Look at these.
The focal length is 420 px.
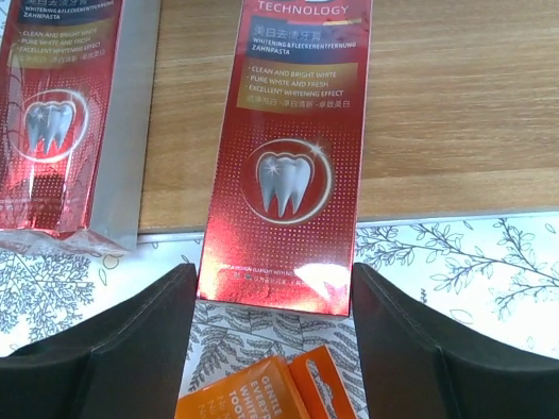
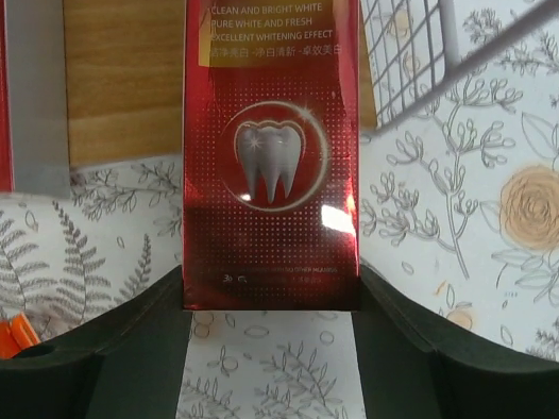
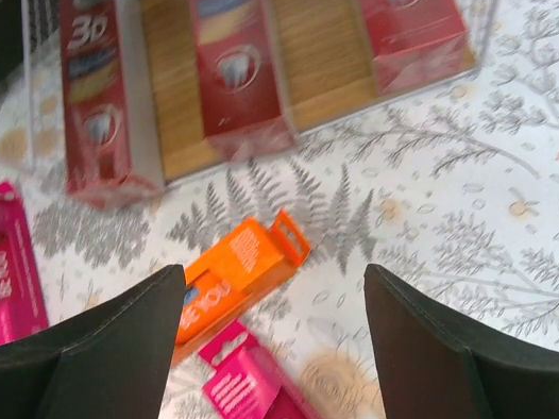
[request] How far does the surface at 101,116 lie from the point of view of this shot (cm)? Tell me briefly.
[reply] Its depth is about 30.6 cm.
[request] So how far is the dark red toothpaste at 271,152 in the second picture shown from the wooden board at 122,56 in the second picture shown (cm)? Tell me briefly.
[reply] Around 8.6 cm.
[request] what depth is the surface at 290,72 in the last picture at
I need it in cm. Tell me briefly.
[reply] It's 31.6 cm away.
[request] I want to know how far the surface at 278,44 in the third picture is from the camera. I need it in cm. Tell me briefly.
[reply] That's 32.6 cm.
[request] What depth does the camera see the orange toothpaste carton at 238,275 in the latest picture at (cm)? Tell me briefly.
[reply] The depth is 26.2 cm.
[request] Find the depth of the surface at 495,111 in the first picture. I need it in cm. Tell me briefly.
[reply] 20.2 cm from the camera.
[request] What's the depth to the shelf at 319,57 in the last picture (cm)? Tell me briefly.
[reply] Roughly 31.2 cm from the viewpoint.
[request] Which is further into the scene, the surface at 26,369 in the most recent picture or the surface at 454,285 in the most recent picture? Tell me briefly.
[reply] The surface at 454,285 in the most recent picture, by depth.
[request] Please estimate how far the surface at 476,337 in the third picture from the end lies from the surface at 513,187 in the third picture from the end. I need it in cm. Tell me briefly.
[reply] About 13.1 cm apart.
